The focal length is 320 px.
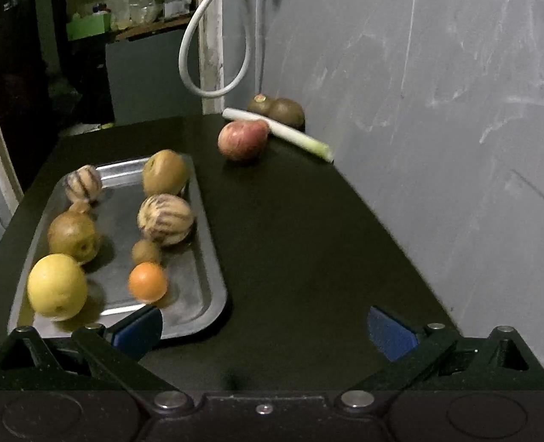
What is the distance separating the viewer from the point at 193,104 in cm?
120.7

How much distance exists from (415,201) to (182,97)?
1.110 meters

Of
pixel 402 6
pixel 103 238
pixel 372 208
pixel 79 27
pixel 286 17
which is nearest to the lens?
pixel 402 6

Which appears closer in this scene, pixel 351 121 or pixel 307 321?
pixel 307 321

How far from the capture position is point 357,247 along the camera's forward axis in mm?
328

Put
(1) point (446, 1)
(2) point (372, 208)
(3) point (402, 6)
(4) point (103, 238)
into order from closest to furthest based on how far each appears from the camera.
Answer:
(1) point (446, 1), (3) point (402, 6), (4) point (103, 238), (2) point (372, 208)

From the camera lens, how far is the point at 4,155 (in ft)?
2.483

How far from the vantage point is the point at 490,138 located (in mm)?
199

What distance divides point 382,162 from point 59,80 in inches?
70.61

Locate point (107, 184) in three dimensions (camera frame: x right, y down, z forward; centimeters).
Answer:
(-23.1, -5.3, 41.0)

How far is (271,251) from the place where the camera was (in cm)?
32.1

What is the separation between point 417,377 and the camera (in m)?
0.063

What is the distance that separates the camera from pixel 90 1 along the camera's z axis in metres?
1.431

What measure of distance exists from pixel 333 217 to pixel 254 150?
0.495 feet

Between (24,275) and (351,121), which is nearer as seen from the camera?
(24,275)

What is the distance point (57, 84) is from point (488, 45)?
1839 mm

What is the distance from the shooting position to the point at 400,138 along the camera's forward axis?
1.019 feet

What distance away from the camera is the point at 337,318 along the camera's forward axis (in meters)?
0.258

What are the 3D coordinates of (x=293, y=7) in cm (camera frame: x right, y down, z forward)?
(4.3, -39.7, 49.9)

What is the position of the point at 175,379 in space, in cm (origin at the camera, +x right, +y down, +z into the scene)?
(-7.0, 11.6, 20.8)

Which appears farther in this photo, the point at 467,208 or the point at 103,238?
the point at 103,238

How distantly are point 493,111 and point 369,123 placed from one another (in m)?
0.182
